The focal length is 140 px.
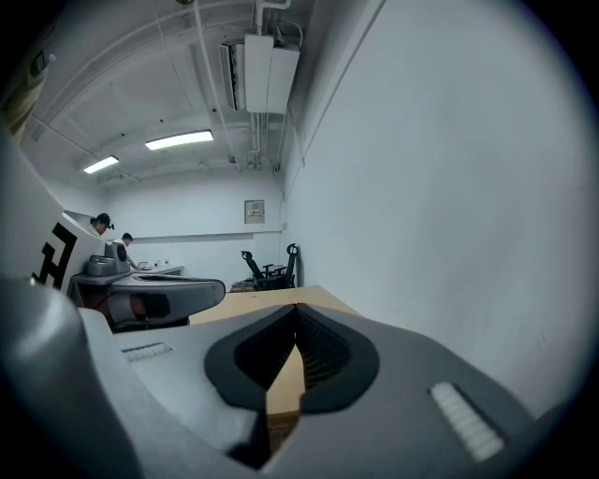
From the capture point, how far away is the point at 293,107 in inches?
63.60

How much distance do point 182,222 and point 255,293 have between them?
2.95 meters

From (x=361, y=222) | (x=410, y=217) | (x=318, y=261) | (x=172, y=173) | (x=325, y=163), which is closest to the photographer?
(x=410, y=217)

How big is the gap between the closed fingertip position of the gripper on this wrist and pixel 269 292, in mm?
1106

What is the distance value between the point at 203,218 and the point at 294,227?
2.19 metres

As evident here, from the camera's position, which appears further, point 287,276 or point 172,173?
point 172,173

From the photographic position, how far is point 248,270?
122.86 inches

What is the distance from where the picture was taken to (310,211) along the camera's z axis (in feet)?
4.70

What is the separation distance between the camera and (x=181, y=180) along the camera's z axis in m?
2.77

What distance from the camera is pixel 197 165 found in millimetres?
2678

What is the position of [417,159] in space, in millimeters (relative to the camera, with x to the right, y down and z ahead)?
(377, -236, 328)

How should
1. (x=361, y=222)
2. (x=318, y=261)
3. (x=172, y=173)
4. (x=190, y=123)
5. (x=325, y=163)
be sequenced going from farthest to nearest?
(x=172, y=173) > (x=190, y=123) > (x=318, y=261) > (x=325, y=163) > (x=361, y=222)

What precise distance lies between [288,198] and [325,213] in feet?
5.49

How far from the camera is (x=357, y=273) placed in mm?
691

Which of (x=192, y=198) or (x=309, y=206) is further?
(x=192, y=198)

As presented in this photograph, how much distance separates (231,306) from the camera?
0.83 m

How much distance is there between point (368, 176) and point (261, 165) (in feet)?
10.04

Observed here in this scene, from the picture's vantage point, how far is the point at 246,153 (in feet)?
8.82

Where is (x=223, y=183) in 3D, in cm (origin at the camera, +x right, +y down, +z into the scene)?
(-171.0, -121.3, 299.8)

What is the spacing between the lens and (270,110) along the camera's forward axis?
1440mm

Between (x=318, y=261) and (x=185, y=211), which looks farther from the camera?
(x=185, y=211)

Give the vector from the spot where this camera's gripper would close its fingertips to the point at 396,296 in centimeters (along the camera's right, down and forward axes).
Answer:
(37.6, 17.1, 33.1)

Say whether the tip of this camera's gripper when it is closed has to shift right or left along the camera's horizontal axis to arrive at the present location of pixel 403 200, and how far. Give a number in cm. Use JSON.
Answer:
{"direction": "right", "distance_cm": 37.2}

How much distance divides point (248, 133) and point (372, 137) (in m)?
2.59

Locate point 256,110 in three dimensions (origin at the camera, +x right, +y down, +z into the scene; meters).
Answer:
(-0.498, -1.579, 1.415)

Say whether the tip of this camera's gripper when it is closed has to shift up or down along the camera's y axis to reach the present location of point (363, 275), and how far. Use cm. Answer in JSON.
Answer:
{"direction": "down", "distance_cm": 14.1}

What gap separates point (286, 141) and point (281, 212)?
1.51m
